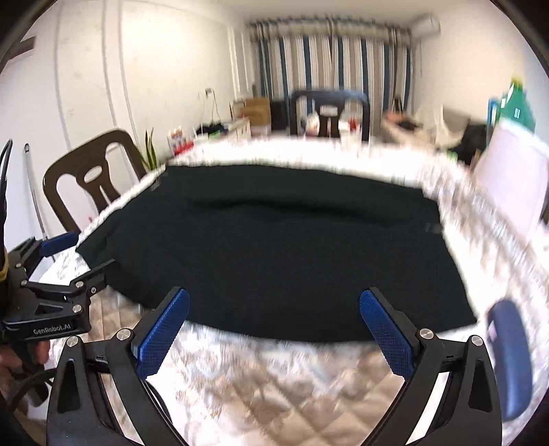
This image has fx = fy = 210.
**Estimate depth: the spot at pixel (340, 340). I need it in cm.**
15.6 cm

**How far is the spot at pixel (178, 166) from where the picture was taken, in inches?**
18.6 in

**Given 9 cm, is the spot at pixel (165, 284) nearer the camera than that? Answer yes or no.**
no

